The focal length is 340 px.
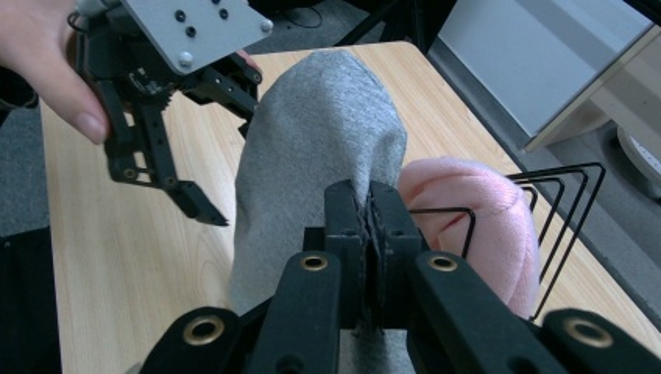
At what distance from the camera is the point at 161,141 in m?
0.20

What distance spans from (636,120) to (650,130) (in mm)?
49

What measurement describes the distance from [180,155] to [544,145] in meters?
1.60

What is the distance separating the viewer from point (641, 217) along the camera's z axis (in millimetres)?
1390

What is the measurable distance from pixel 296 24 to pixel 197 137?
1431 millimetres

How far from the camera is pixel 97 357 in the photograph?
0.28 meters

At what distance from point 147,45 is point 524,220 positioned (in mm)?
237

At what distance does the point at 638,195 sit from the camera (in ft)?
4.81

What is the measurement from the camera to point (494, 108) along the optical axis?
1.53 m

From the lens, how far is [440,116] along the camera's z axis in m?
0.55

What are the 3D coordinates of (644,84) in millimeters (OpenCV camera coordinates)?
(1016, -329, 1088)

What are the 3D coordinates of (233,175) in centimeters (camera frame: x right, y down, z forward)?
(-11.6, -1.4, 40.6)

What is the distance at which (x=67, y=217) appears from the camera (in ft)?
1.10

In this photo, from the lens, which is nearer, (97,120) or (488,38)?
(97,120)

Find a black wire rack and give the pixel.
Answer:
(571,204)

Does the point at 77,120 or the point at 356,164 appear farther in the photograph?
the point at 77,120

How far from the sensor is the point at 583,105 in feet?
4.16

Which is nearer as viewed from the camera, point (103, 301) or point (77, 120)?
point (77, 120)
